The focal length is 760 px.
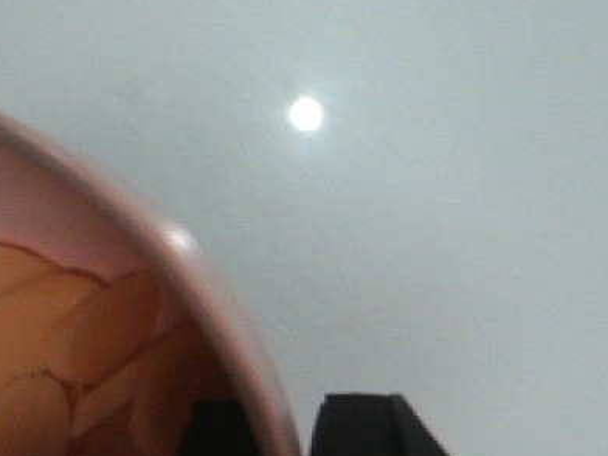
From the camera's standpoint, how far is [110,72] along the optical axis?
351 millimetres

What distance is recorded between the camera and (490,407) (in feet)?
0.97

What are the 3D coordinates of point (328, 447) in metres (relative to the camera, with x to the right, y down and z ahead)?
(0.003, 0.029, 0.101)

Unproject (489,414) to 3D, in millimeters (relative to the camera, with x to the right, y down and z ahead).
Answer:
(71, 72, 294)

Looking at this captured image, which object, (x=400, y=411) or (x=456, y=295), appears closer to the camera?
(x=400, y=411)

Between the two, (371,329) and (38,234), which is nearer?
(38,234)

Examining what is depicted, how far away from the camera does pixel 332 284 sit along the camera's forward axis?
12.36 inches

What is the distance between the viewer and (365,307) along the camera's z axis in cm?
31.0

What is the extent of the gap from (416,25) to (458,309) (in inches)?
5.29

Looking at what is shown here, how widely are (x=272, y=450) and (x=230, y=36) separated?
0.28m

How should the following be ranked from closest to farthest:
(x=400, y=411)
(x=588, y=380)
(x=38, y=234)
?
1. (x=400, y=411)
2. (x=38, y=234)
3. (x=588, y=380)

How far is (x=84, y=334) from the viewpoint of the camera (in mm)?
141

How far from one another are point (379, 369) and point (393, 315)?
0.075 ft

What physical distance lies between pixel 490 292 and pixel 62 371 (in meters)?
0.21

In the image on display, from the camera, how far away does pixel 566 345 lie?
30.3cm

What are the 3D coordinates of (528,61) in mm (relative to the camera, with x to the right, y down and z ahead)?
(100, -74, 348)

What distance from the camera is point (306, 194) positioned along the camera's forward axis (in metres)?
0.33

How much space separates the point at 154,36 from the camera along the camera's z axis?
14.05 inches

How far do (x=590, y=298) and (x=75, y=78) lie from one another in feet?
0.80

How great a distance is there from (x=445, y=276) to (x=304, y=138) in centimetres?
8.6

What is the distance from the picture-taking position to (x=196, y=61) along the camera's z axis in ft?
1.15

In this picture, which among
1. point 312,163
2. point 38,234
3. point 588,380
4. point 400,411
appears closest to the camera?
point 400,411

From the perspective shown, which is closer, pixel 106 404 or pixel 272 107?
pixel 106 404
